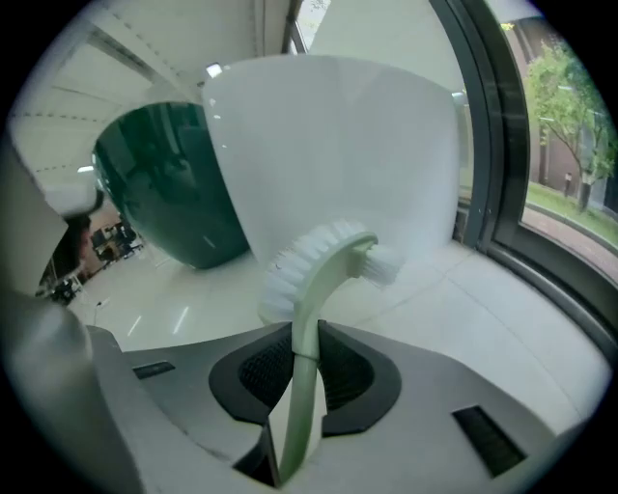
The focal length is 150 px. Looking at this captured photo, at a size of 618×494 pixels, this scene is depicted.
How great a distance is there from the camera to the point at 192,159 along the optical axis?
489 mm

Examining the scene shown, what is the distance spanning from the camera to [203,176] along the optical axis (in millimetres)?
556

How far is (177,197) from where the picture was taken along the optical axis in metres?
0.556
